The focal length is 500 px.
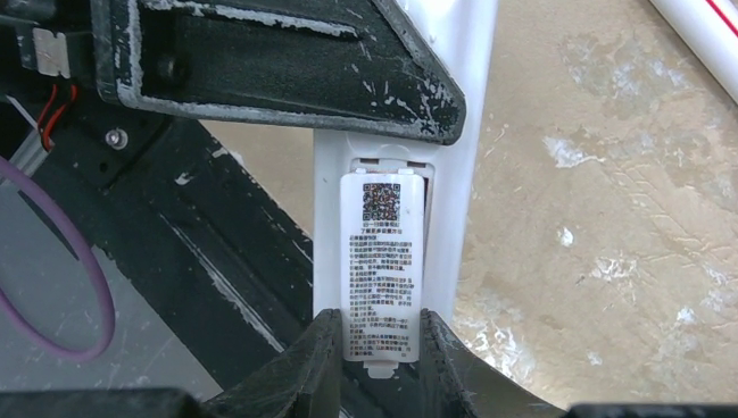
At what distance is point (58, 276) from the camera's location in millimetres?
337

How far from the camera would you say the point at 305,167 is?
11.99 inches

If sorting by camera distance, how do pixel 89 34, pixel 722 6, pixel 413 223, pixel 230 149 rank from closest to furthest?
pixel 89 34 < pixel 413 223 < pixel 722 6 < pixel 230 149

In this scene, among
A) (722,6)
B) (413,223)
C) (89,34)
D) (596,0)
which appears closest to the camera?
(89,34)

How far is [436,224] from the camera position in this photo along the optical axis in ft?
0.480

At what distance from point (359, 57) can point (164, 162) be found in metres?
0.240

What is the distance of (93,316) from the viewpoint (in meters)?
0.331

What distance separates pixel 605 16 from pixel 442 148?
19.3cm

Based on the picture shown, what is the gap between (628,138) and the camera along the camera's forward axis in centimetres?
26.7

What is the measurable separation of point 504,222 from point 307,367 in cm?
20.8

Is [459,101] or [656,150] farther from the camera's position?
[656,150]

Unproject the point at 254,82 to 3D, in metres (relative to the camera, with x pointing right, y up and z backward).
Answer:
(-0.028, 0.031, -0.124)

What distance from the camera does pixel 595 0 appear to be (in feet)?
0.894

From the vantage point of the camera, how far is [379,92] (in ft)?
0.409

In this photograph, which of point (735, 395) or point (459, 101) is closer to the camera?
point (459, 101)

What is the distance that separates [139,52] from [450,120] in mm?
73

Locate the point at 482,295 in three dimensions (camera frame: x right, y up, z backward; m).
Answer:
(0.066, -0.050, -0.281)

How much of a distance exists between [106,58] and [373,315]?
91 mm

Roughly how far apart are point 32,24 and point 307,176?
0.657ft

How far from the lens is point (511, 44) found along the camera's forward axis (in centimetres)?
28.1

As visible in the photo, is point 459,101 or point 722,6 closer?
point 459,101

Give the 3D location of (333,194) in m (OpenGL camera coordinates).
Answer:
(-0.010, 0.004, -0.147)

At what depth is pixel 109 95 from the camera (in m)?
0.114
